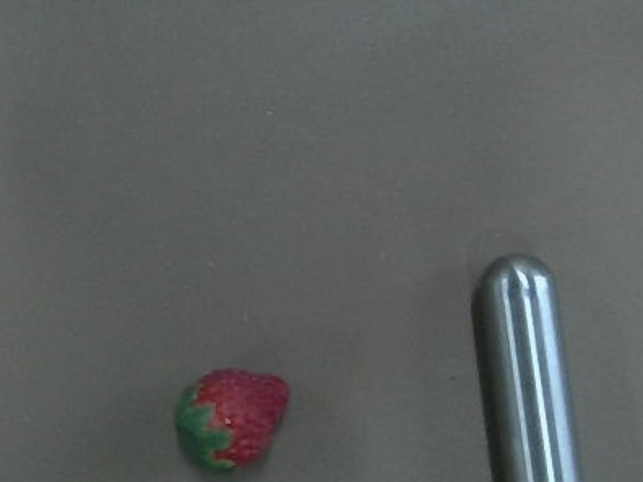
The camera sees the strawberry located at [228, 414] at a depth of 232 millimeters.
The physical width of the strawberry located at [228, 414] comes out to 31 millimeters.
